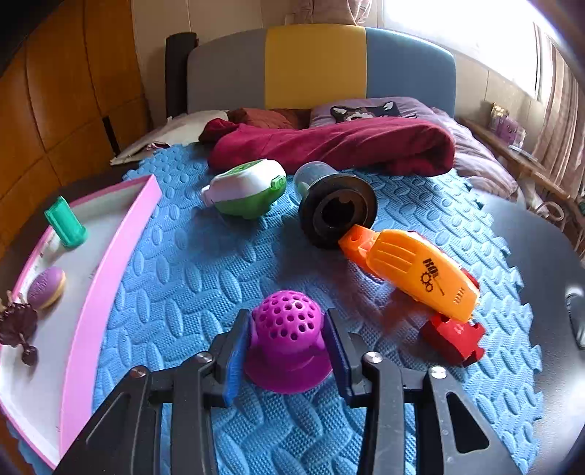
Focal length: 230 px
How far is it from pixel (341, 273) over to the orange toy drill at (413, 274) in inches? Digits only.
=> 2.5
Which has more distance from the camera: the blue foam mat at (183, 292) or the orange toy drill at (413, 274)?
=> blue foam mat
Which of these two is further from the camera: the black cylinder at (336, 216), the red blanket at (347, 146)?
=> red blanket
Is the white-green toy at (249, 188) in front of the purple perforated dome at (287, 329), as seen from the camera?
=> no
Compare pixel (157, 274) with the red block at (453, 338): which one is closer to the camera?
=> red block at (453, 338)
